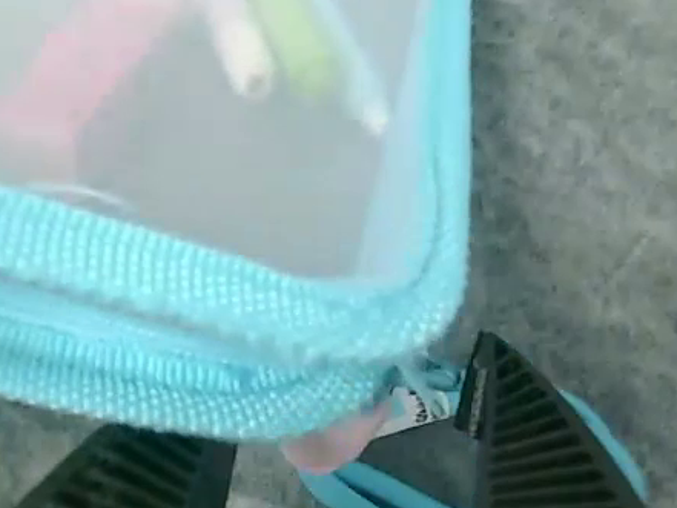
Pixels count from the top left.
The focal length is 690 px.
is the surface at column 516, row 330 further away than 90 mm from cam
yep

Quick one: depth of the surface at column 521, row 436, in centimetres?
~10.2 cm

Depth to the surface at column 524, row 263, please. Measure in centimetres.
~18.4 cm

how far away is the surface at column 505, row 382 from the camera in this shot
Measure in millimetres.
~116 mm

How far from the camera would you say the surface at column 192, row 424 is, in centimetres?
~9.8 cm

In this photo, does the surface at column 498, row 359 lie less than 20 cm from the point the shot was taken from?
yep

